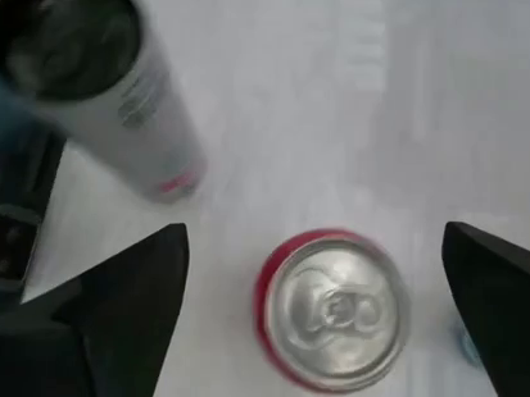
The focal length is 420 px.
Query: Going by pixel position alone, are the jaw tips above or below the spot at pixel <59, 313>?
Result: above
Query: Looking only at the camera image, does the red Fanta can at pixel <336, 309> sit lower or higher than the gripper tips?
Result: lower
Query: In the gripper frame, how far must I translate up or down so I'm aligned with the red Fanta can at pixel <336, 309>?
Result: down: 0.046 metres
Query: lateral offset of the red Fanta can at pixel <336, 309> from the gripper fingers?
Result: right: 0.010 metres
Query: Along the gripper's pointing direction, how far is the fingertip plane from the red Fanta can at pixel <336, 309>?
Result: 0.033 metres
